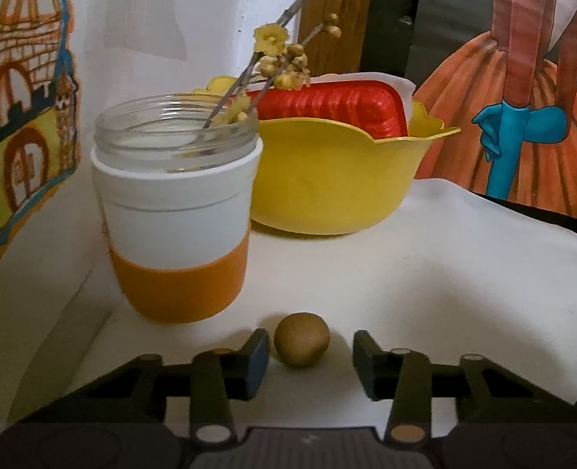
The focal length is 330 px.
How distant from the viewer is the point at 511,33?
0.445m

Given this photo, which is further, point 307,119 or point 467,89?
point 467,89

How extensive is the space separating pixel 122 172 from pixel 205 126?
0.155 ft

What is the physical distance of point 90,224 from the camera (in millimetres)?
148

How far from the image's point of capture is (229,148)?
0.461 feet

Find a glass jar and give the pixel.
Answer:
[178, 215]

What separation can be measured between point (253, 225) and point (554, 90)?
695 millimetres

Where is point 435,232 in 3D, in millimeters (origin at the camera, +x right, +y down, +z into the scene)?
(137, -3, 289)

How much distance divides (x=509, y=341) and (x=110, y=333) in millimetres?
249

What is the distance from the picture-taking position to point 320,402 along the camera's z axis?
5.56 inches

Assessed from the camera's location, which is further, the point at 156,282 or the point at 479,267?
the point at 479,267

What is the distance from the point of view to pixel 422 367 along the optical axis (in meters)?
0.089

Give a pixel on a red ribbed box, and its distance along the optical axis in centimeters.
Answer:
[344,106], 21.2 centimeters

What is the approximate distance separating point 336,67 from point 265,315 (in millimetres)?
298

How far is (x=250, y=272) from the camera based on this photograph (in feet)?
0.710

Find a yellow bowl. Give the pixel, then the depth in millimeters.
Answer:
(330, 180), 199 millimeters

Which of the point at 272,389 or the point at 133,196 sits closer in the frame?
the point at 133,196

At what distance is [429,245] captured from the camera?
0.270 meters

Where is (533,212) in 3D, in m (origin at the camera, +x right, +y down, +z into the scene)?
(0.590, -0.064, 0.644)

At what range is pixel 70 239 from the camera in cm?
13.1

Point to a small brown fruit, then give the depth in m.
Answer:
(302, 345), 0.150 m
